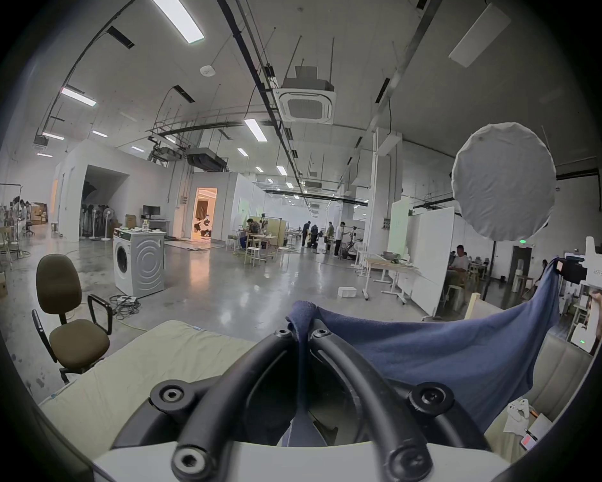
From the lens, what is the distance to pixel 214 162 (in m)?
6.067

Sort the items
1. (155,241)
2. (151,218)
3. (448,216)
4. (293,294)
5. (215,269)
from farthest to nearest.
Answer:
(151,218) > (215,269) > (293,294) > (448,216) > (155,241)

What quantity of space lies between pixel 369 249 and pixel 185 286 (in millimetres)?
5195

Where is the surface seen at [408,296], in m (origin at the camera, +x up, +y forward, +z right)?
(-1.139, 3.213, 2.197)

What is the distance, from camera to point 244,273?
393.5cm

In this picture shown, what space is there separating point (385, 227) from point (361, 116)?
3860 mm

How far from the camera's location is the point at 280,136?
455.3 centimetres

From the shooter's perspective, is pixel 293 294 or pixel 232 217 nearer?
pixel 293 294

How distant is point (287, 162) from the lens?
7.359m

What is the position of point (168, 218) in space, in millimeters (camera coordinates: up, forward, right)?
(894, 6066, -5318)

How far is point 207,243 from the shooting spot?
6446mm

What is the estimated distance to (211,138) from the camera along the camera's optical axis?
598.1 centimetres

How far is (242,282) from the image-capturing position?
132.61 inches

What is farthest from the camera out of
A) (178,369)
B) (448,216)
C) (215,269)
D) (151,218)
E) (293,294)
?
(151,218)

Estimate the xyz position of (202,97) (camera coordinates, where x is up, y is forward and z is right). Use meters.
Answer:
(4.826, 4.276, -3.329)

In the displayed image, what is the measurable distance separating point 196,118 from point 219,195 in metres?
3.395

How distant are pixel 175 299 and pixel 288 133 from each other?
7.253 metres

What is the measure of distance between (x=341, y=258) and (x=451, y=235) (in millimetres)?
5336

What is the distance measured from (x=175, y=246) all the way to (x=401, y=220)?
22.296 ft

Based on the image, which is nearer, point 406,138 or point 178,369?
point 178,369

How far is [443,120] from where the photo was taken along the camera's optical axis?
3.704 meters

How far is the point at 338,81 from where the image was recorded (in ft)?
11.970

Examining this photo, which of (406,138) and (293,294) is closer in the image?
(293,294)
